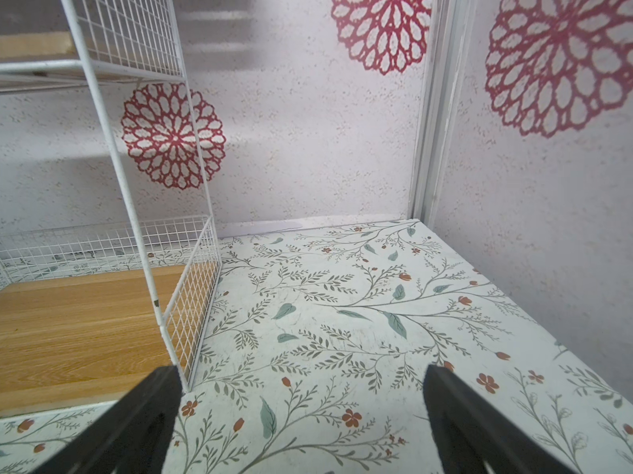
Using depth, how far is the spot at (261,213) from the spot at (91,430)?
Approx. 485 millimetres
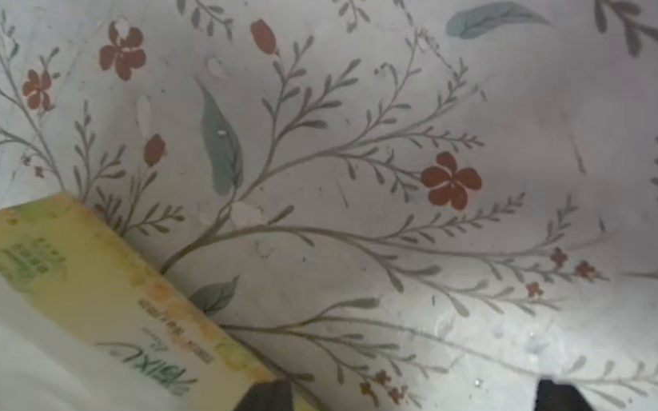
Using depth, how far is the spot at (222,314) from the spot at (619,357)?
Approx. 111 millimetres
